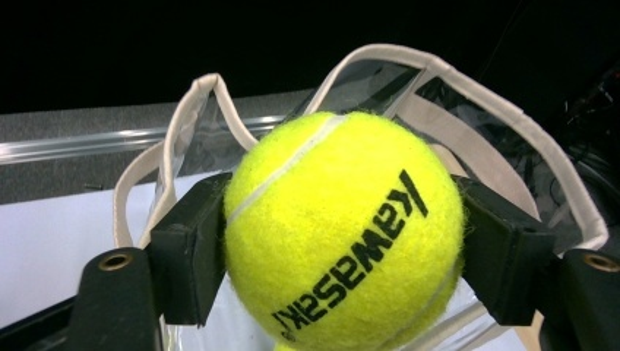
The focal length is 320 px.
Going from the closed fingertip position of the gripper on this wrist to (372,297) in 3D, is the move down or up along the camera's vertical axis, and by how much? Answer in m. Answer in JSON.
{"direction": "down", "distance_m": 0.019}

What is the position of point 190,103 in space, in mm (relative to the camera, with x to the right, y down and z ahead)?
(-67, -42, 180)

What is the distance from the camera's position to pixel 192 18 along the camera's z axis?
40.91 inches

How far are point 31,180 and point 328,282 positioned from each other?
4.591 feet

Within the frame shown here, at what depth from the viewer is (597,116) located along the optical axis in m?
1.453

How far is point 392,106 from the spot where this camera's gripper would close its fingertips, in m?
0.182

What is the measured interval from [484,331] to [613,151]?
1808 millimetres

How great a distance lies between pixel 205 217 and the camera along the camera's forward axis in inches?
2.98

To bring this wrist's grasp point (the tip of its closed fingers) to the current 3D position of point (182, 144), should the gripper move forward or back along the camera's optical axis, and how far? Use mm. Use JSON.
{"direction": "forward", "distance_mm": 99}

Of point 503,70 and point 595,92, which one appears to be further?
point 595,92

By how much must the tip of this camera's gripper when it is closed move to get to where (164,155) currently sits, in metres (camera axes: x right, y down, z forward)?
(-0.073, -0.017, 0.029)

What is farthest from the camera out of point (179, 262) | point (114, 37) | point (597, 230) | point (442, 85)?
point (114, 37)

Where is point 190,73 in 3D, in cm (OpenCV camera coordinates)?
(-45.0, -39.0, 120.8)

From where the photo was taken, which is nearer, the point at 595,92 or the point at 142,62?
the point at 142,62

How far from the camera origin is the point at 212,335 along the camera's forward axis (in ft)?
0.938

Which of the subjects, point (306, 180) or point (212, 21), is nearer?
point (306, 180)

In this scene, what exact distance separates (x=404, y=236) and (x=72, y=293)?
13.26 inches

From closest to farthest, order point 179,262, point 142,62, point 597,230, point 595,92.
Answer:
point 179,262
point 597,230
point 142,62
point 595,92

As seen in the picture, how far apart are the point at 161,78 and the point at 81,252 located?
1042 mm

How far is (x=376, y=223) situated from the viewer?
68 mm

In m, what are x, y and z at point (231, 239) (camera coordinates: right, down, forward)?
(-0.020, 0.016, 0.081)

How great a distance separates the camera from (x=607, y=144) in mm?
1511

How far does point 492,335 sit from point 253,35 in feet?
3.752

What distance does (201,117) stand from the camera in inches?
8.46

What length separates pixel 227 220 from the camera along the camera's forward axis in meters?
0.083

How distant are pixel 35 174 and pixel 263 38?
36.91 inches

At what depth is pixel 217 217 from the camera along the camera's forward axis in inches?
3.23
